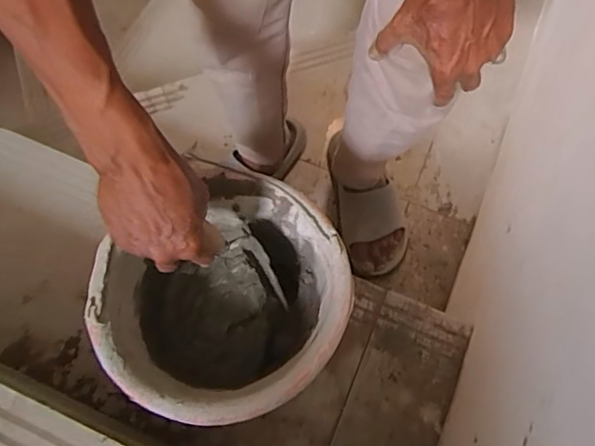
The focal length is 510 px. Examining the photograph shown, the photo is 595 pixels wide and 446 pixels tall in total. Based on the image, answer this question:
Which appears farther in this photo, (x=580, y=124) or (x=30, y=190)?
(x=30, y=190)

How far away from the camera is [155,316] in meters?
0.603

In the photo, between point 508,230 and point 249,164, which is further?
point 249,164

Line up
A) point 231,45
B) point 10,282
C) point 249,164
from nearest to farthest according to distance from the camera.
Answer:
1. point 231,45
2. point 10,282
3. point 249,164

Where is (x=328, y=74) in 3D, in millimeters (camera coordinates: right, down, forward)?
(63, -299, 1021)

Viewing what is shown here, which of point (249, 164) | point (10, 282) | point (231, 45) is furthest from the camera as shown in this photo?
point (249, 164)

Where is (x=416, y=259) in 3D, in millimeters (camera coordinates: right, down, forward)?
(205, 63, 872)

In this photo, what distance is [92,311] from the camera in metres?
0.476

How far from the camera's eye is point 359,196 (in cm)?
85.2

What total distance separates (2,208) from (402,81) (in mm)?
549

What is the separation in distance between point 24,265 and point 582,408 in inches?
24.92

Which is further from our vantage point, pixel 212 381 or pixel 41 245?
pixel 41 245

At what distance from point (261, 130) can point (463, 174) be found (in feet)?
1.329

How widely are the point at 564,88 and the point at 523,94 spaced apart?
0.657 ft

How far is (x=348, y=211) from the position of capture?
846mm

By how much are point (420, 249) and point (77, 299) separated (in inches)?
21.58

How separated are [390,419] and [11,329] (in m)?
0.472

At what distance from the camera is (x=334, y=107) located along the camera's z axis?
3.268 feet

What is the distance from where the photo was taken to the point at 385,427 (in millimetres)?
603

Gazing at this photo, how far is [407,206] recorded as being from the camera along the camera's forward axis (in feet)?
2.988

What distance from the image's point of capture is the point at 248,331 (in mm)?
603

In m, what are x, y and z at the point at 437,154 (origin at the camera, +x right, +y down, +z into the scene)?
(0.263, -0.128, 0.954)

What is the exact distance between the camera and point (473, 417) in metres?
0.529
